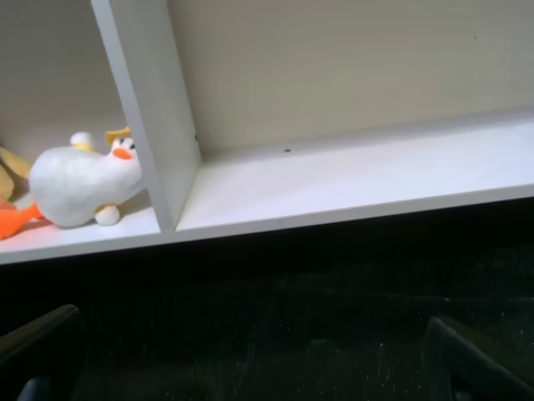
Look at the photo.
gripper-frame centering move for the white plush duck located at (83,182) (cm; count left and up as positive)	(16, -6)
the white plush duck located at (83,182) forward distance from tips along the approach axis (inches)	9
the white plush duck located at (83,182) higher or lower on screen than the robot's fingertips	higher
